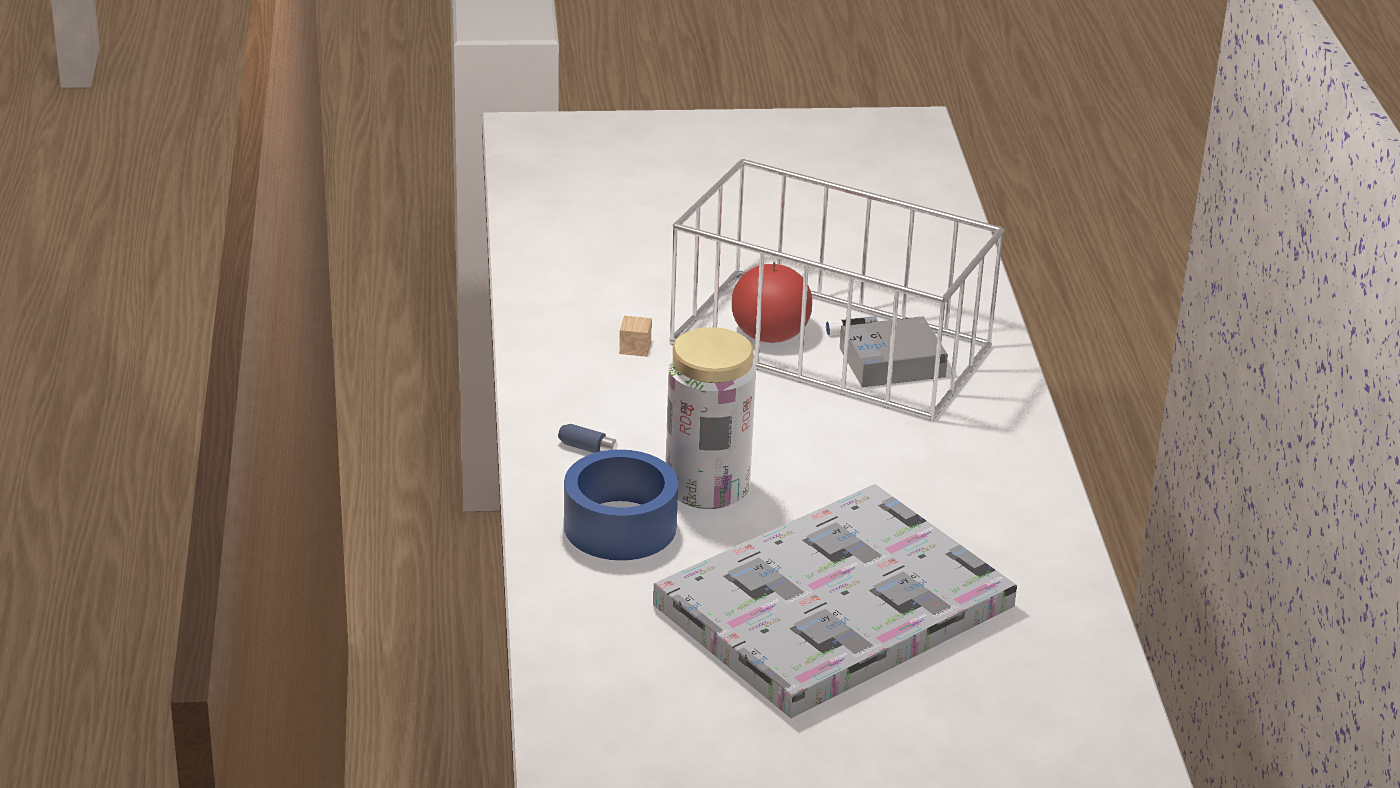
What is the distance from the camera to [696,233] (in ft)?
8.223

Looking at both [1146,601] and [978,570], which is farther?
[1146,601]

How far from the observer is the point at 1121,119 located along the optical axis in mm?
4699

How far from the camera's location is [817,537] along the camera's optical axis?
7.521 ft

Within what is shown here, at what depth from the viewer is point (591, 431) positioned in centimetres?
242.4

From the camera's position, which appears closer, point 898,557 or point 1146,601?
point 898,557

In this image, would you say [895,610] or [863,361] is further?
[863,361]

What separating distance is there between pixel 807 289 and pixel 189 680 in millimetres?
1196

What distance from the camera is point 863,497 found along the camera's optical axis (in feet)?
7.690

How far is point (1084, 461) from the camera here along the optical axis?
12.488 feet

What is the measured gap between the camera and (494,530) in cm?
362.2

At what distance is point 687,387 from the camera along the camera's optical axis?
2.293 m

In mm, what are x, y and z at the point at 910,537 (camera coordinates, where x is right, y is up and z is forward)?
(182, -124, 2297)

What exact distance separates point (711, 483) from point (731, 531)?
0.150 feet

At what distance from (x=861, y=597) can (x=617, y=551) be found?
0.219 metres

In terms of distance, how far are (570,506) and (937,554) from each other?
1.043ft

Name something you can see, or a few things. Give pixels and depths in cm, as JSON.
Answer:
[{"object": "box", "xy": [906, 351], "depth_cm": 254.2}]

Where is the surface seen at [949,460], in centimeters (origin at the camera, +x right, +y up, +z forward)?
(22.9, -6.1, 243.9)
